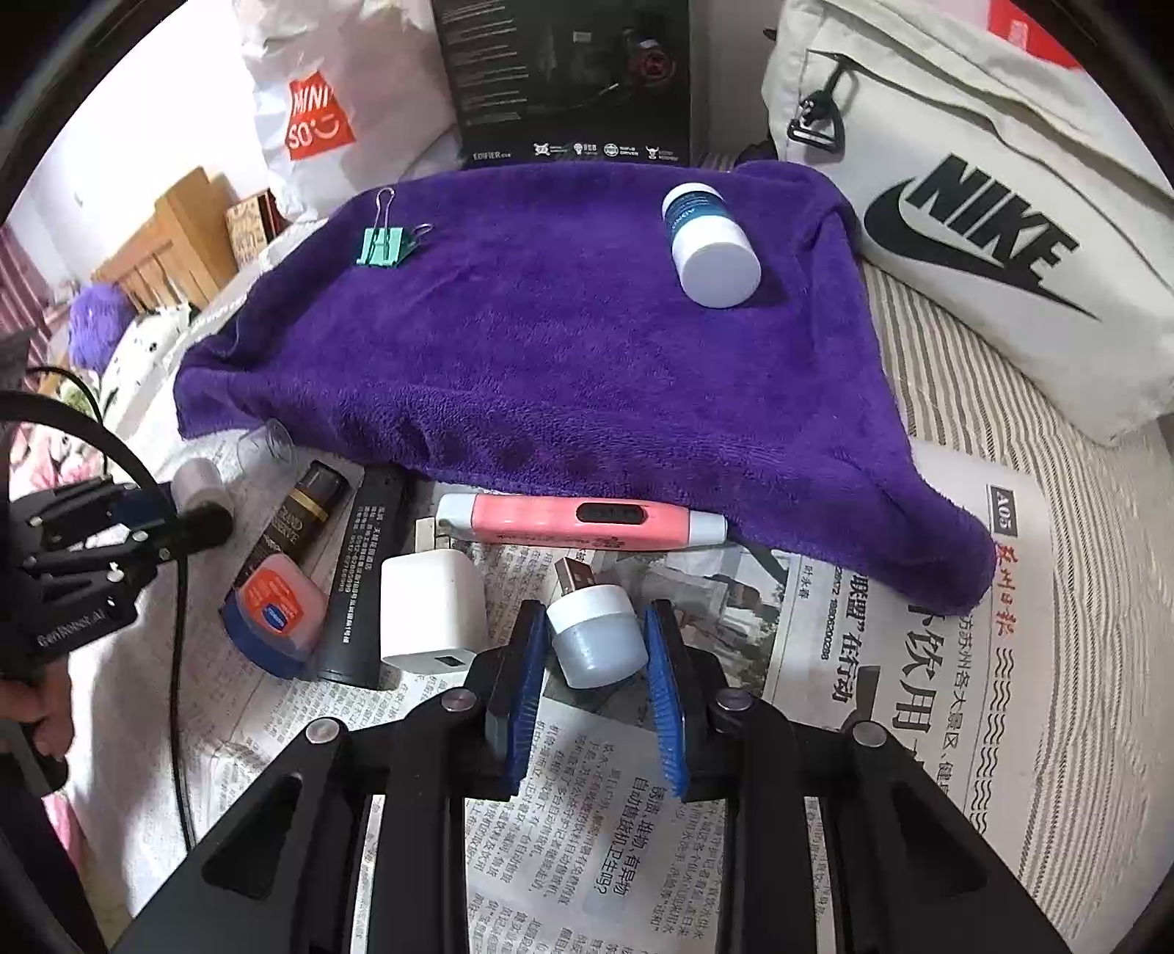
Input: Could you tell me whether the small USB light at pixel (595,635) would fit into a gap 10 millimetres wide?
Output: No
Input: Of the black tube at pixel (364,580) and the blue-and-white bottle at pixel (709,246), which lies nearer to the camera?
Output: black tube
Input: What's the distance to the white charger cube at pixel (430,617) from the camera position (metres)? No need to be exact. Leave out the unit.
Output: 0.11
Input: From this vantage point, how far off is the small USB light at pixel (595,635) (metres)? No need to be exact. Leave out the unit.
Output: 0.10
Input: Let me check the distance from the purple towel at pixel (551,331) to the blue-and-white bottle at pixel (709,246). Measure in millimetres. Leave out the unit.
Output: 77
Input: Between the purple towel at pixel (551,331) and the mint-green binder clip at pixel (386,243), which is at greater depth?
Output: mint-green binder clip
